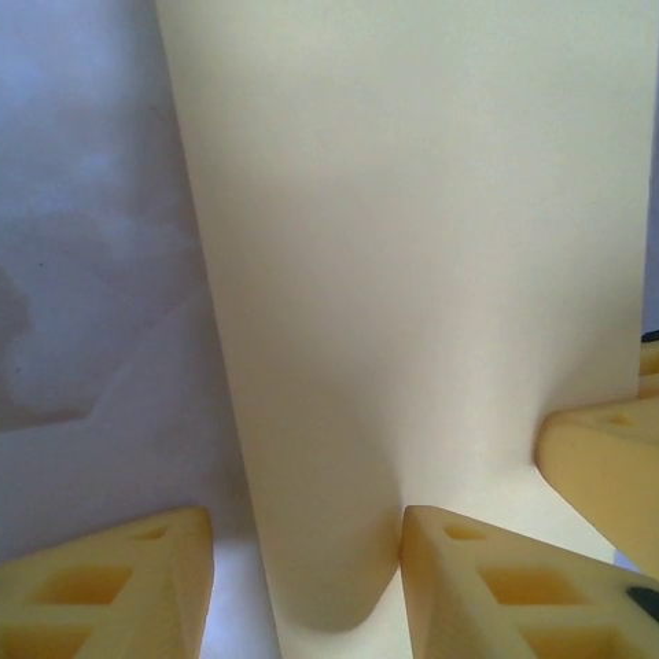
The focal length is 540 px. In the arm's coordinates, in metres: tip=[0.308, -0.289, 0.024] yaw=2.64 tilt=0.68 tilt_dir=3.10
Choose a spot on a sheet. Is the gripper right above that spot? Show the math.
Sheet: at (420, 276)
Going straight down, the gripper lands at: (292, 521)
Offset right in the picture ≈ 0.022 m
Offset up in the picture ≈ 0.044 m
Picture right, in the arm's axes = (cos(yaw), sin(yaw)) = (cos(2.64), sin(2.64)) = (-0.877, 0.481)
Picture up, in the arm's axes = (-sin(yaw), cos(yaw)) = (-0.481, -0.877)
Move = offset right × picture right + offset up × picture up = 0.022 × (-0.877, 0.481) + 0.044 × (-0.481, -0.877) = (-0.040, -0.028) m
Target = tip + move = (0.308, -0.289) + (-0.040, -0.028) = (0.268, -0.317) m
Length of the move = √((-0.040)² + (-0.028)²) = 0.049 m
Lined up (within 0.02 m)? 0.049 ≥ 0.02, so no
